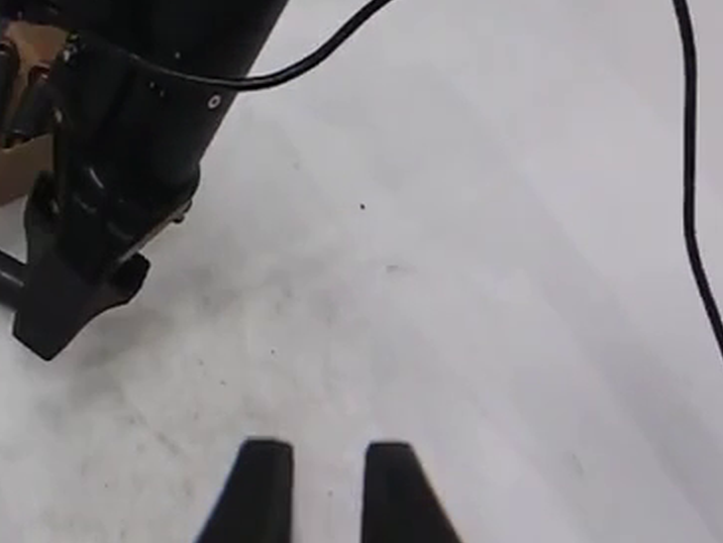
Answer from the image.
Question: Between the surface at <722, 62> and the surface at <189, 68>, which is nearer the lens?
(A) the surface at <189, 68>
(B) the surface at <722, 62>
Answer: (A)

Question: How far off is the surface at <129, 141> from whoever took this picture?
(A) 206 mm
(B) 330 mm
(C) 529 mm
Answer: (B)

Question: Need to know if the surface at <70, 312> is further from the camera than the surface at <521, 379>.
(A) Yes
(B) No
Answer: (B)

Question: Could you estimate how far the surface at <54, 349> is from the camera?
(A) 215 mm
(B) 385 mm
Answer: (B)

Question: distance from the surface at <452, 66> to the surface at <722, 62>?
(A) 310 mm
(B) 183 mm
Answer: (B)

